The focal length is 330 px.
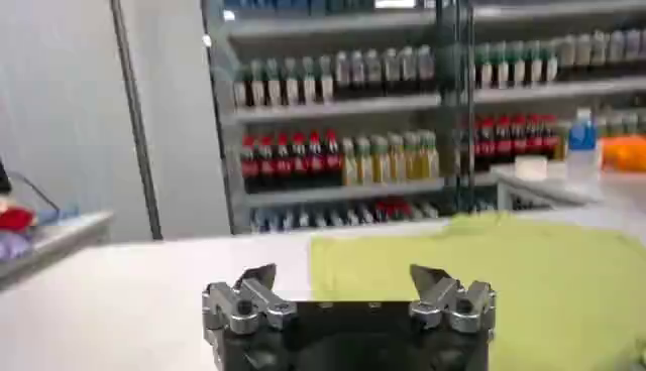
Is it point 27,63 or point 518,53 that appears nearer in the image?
point 518,53

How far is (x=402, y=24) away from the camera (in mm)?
1377

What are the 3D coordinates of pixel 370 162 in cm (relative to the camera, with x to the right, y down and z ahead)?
(21.2, -9.9, 141.3)

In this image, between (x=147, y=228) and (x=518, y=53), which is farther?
(x=147, y=228)

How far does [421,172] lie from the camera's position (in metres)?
1.44

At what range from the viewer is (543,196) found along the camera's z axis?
3.261 ft

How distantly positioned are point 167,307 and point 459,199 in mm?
1182

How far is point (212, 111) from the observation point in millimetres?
1930

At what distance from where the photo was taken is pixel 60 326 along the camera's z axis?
0.45 m

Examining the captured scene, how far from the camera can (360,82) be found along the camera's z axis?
1.38m

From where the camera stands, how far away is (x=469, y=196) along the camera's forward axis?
4.383 feet

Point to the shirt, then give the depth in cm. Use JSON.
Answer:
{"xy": [485, 272], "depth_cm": 46.7}

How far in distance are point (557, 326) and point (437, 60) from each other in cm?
125.5

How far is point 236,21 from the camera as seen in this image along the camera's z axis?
4.437ft

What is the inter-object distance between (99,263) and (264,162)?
824 mm

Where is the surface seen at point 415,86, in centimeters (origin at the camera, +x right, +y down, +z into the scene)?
(40.5, -43.0, 142.7)

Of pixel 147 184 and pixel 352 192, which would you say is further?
pixel 147 184

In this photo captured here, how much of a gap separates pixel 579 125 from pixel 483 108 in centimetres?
74.6
